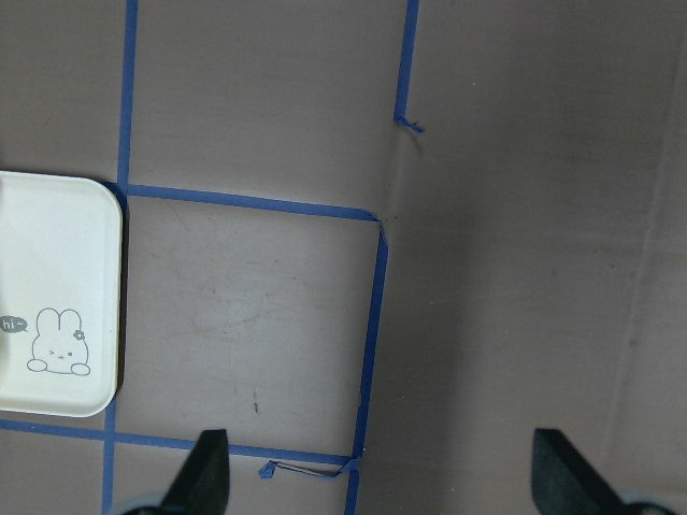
(1) Could you estimate how far the surface at (363, 380) is from the camera? Use a full sentence.
Solution: From the lens, the surface at (363, 380) is about 47.3 cm away.
(2) Compute the depth of the surface at (249, 43) in camera coordinates. Use a full sentence.
Solution: From the lens, the surface at (249, 43) is about 43.4 cm away.
(3) Give me the range from the camera to the surface at (127, 101). Use a full sentence.
Solution: The surface at (127, 101) is at a depth of 44.0 cm.
